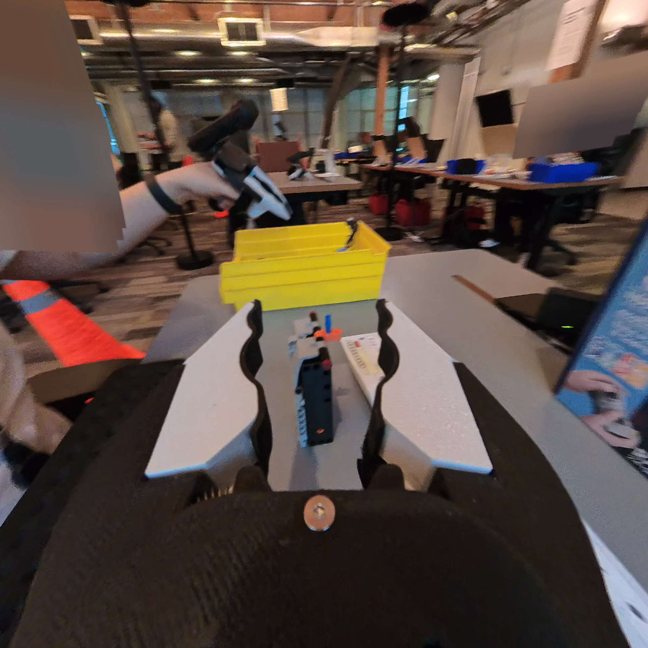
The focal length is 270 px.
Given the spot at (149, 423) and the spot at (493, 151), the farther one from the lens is the spot at (493, 151).
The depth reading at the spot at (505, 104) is 1796 mm.
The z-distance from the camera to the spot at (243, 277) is 448 mm.
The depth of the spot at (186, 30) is 4662 mm.
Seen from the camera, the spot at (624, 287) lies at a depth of 226 mm.
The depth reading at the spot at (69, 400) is 456 mm.
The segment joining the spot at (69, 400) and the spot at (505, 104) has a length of 2635 mm.
